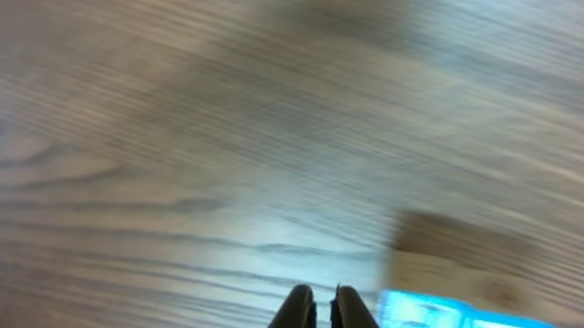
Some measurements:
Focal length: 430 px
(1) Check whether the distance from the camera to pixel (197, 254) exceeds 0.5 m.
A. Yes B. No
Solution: B. No
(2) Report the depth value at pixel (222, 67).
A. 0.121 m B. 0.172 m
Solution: B. 0.172 m
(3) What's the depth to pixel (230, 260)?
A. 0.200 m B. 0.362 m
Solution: A. 0.200 m
